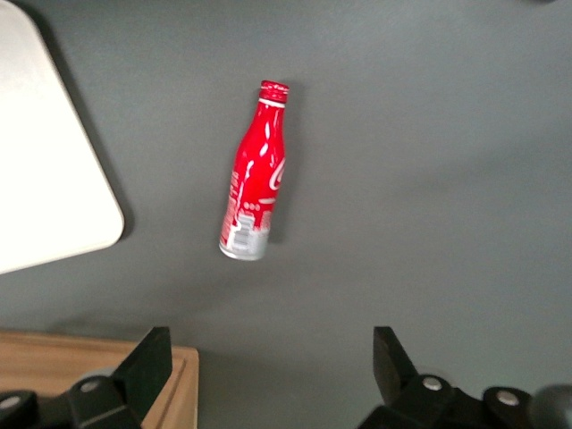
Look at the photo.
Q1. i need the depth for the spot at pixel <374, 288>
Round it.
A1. 0.44m.

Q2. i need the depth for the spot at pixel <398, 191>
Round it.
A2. 0.40m.

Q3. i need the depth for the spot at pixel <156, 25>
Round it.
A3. 0.34m.

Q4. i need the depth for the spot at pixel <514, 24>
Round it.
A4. 0.34m.

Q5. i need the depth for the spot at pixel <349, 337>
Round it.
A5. 0.47m.

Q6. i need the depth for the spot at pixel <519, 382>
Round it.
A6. 0.50m.

